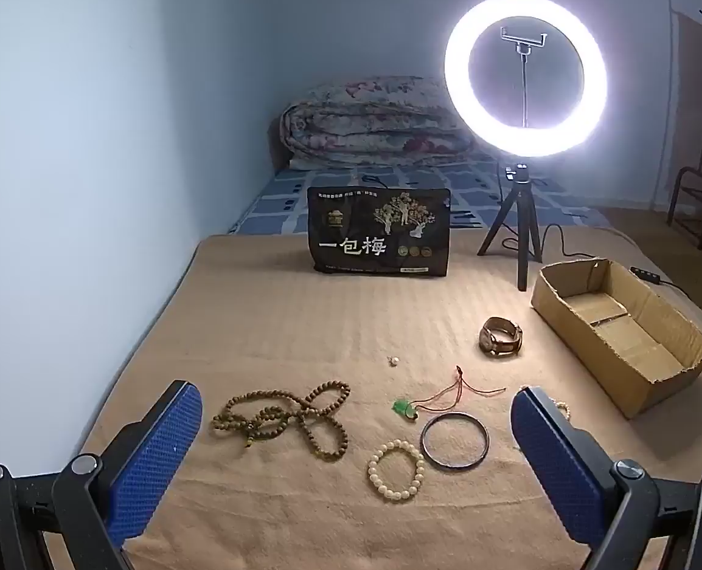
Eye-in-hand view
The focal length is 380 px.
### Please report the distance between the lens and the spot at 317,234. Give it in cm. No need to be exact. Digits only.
63

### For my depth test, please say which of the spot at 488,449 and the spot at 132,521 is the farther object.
spot at 488,449

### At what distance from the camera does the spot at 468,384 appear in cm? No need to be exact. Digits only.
41

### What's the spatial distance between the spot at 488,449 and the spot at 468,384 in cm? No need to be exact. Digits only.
9

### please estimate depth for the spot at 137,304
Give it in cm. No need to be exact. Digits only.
51

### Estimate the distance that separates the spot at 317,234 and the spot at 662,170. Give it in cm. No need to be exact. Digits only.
232

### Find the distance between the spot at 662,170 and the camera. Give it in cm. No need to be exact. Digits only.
164

